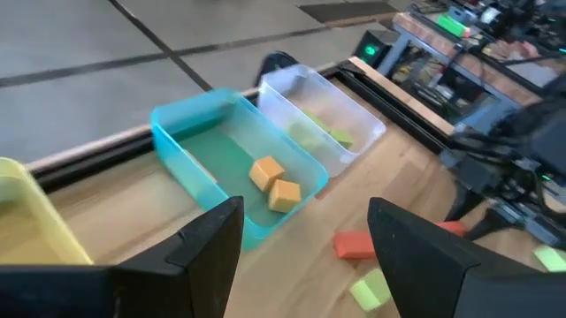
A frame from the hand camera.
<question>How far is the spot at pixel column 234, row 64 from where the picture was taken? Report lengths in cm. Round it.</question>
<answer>229</answer>
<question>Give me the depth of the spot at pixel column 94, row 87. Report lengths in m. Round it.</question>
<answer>1.59</answer>
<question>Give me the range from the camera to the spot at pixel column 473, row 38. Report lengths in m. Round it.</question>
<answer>1.49</answer>
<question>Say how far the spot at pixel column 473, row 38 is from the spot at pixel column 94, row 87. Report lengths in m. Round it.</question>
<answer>2.08</answer>
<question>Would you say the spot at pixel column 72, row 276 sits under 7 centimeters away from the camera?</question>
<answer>Yes</answer>
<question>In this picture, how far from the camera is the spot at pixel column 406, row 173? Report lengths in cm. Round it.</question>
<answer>52</answer>
